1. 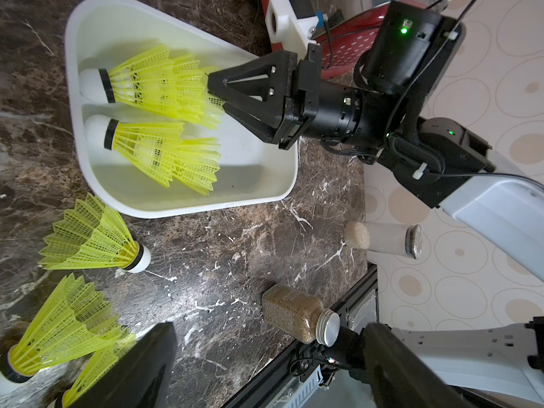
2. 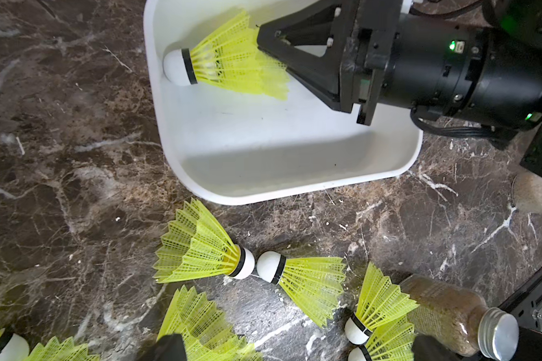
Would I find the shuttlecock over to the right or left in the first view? left
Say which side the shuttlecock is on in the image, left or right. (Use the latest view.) right
